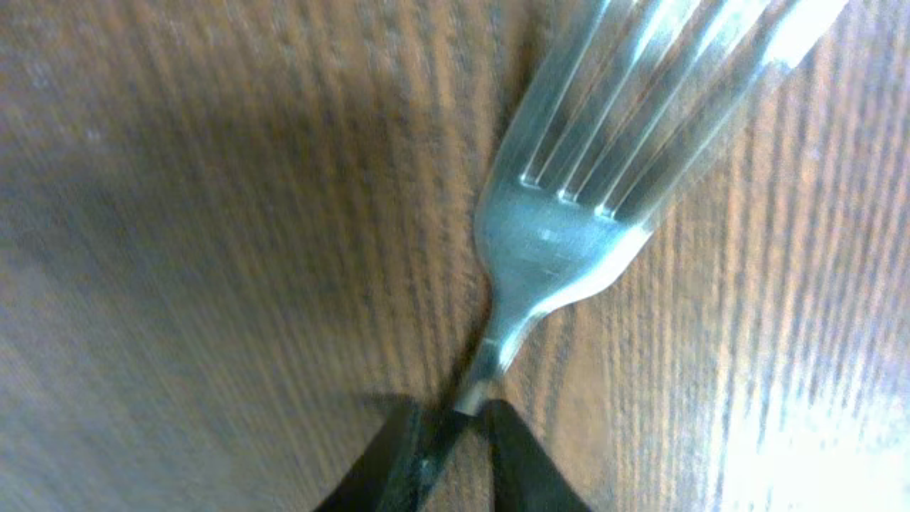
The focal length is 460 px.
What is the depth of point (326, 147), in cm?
7.6
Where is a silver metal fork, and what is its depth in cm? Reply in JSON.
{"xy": [592, 171], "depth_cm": 7.1}
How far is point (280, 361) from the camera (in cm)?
9.8
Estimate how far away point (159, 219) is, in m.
0.087
